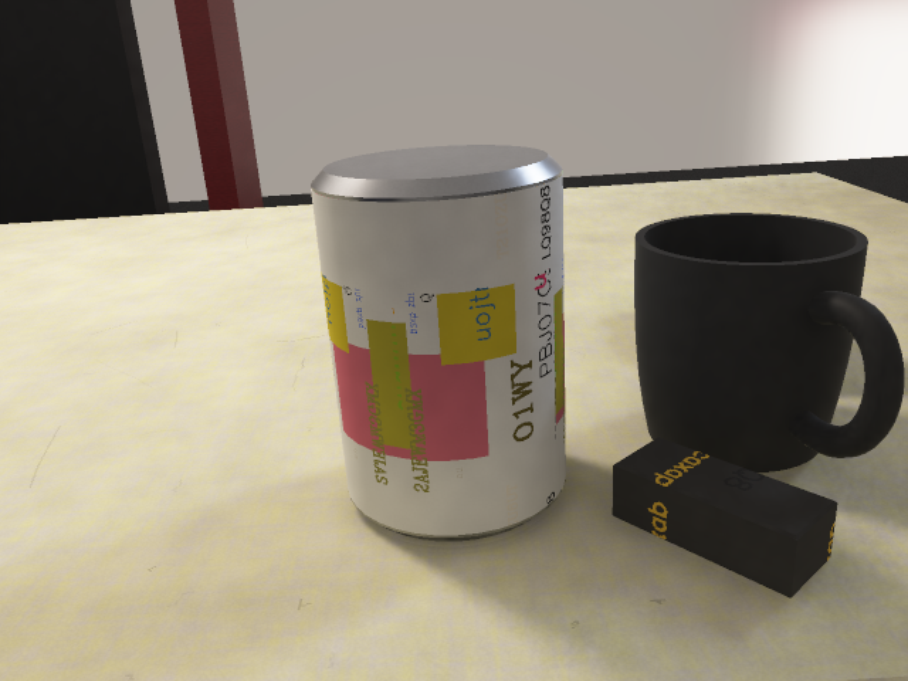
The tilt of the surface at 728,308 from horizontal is 89 degrees.
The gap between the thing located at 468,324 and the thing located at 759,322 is 3 cm.
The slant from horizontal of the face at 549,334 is 90 degrees.
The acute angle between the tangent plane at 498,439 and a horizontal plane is 90 degrees.
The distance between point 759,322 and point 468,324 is 9 cm.
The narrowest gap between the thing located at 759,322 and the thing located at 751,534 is 2 cm.
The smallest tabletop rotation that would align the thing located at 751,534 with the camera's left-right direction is 47 degrees.
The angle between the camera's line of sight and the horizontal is 21 degrees.
